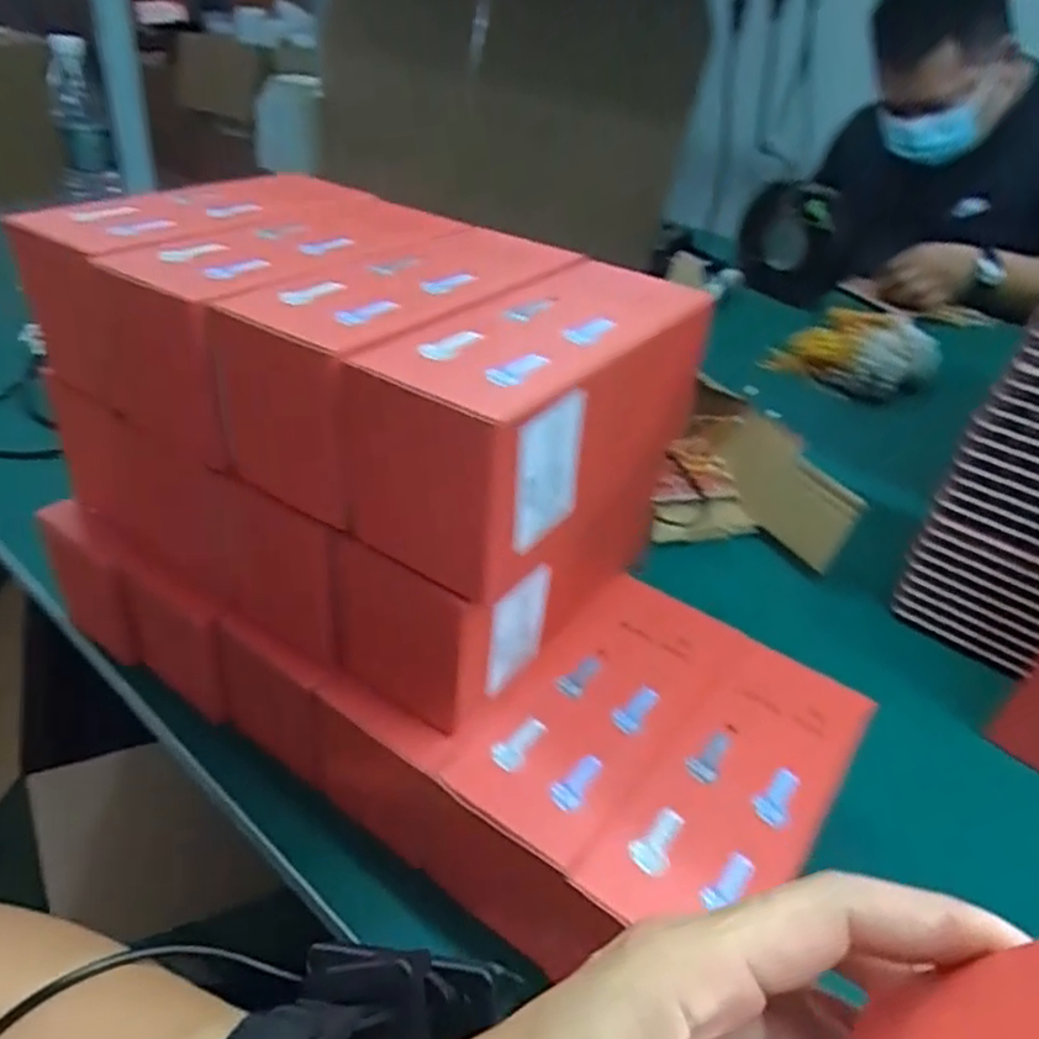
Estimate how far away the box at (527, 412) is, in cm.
35.6
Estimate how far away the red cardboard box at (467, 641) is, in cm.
38.6
